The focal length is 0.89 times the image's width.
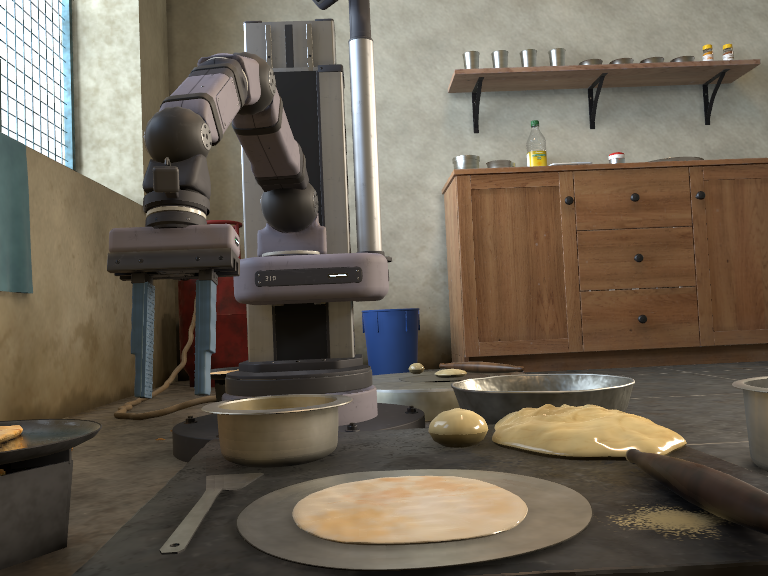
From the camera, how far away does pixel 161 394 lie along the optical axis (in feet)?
7.964

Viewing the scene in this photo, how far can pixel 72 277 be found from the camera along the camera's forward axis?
6.457 feet

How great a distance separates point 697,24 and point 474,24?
1.029 meters

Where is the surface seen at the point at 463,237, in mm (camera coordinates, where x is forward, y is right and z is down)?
(2660, 308, -196)

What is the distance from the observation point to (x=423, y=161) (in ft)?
10.117

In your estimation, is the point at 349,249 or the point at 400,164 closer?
the point at 349,249

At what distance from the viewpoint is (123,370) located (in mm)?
2343

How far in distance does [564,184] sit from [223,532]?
7.694 feet

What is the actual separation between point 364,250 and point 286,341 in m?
0.242

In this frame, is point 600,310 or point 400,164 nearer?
point 600,310

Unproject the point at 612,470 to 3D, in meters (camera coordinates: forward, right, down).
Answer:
(0.740, 0.247, 0.197)

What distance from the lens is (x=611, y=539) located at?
51.8cm

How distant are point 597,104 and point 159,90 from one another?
1938 mm

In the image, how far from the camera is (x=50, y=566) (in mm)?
679

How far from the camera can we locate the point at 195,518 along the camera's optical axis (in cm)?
60.3

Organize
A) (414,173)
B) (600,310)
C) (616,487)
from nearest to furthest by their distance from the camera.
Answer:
1. (616,487)
2. (600,310)
3. (414,173)

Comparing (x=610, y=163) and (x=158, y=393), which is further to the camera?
(x=610, y=163)

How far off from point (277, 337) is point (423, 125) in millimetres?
1938

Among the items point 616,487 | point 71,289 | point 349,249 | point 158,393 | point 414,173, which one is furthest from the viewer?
point 414,173

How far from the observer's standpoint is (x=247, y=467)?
840 millimetres

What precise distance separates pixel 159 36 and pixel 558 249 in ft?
6.284

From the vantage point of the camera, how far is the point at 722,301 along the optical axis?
2685 mm

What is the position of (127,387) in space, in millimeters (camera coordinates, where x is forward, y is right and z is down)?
(2378, -889, 345)
